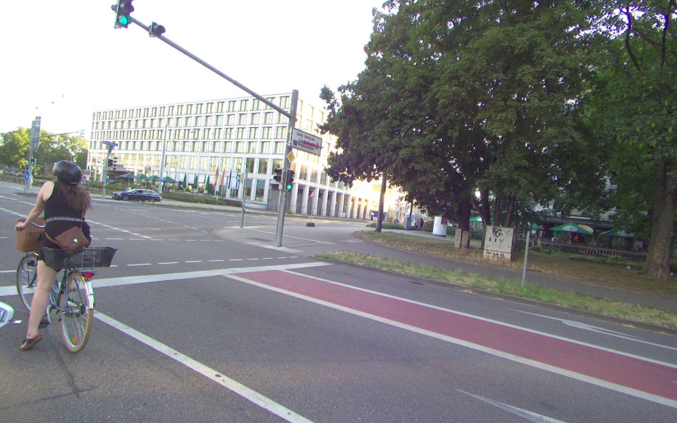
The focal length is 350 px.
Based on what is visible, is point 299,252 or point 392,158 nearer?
point 299,252

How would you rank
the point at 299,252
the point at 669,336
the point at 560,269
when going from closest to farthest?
the point at 669,336
the point at 299,252
the point at 560,269

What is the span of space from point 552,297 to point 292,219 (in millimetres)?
30324

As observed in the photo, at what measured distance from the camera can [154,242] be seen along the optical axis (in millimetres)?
11590

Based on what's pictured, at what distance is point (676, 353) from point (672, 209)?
36.6 ft

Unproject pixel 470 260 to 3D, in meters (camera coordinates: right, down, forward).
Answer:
(5.89, 1.70, 15.66)

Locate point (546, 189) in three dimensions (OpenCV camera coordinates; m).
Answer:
(7.67, -1.11, 12.97)

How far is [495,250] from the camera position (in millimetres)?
15757

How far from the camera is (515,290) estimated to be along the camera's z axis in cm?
969

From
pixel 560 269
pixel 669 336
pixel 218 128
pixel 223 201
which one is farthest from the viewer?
pixel 218 128

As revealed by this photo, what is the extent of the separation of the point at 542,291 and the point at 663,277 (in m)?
7.73

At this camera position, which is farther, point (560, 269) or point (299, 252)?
point (560, 269)

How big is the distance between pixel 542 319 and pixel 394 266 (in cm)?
523

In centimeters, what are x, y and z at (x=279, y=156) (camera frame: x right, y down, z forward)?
(-1199, -1231, 6928)

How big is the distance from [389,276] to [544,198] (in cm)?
645

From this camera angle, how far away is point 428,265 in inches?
545

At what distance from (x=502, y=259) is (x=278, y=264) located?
34.7 ft

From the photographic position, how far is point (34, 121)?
115 ft

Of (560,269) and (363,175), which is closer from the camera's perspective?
(560,269)

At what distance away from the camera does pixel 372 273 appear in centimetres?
1088

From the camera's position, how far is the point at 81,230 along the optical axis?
3.30 meters

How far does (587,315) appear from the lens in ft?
27.4

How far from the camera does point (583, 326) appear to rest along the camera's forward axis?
7154mm
